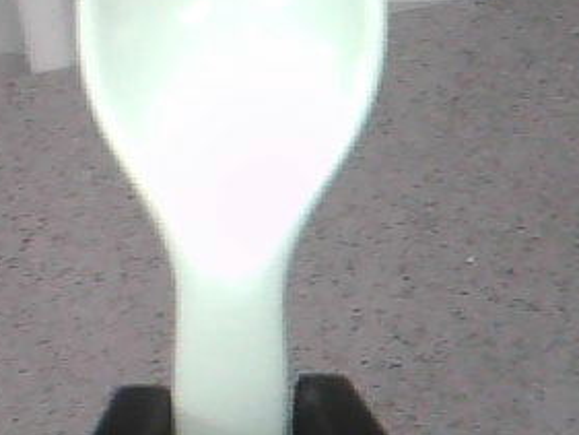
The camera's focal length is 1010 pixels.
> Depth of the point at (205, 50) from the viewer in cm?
about 14.3 cm
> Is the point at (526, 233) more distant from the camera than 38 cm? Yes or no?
yes
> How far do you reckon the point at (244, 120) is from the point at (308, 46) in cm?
about 1.4 cm
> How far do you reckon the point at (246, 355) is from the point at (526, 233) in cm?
about 47.5 cm
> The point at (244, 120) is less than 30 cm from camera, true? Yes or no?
yes
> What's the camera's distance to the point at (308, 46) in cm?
about 14.2 cm
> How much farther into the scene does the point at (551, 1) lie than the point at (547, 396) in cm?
about 18.8 cm
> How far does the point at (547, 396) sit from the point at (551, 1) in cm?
about 30.2 cm
